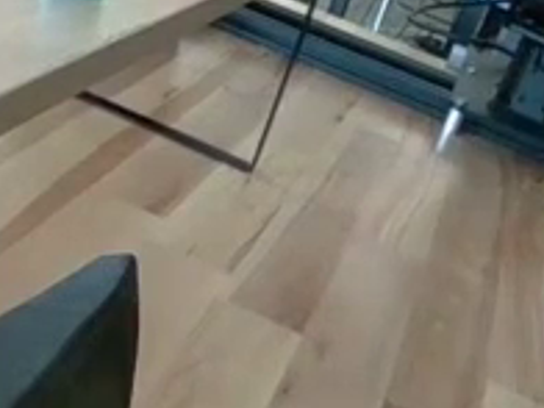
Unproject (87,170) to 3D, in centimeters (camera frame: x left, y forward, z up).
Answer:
(9.8, 48.0, 1.8)

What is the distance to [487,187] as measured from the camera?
0.640 meters

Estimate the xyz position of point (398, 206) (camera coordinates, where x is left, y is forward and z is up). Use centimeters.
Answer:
(-7.9, 56.6, -0.1)

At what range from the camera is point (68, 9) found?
0.824ft

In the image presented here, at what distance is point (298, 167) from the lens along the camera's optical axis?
568 mm

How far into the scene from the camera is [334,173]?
577 millimetres

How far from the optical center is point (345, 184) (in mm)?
570

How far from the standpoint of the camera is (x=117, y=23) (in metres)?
0.255

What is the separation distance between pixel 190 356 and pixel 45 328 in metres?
0.295

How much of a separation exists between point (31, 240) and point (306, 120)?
0.276 m

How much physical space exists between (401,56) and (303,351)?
1.462 ft

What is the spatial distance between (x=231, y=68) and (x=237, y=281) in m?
0.292

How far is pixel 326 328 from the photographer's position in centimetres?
42.3

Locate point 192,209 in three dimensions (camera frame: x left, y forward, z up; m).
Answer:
(0.042, 0.479, -0.002)

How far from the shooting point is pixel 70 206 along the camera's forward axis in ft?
1.458

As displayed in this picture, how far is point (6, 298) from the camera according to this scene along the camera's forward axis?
1.207ft

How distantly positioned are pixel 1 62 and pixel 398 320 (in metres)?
0.289
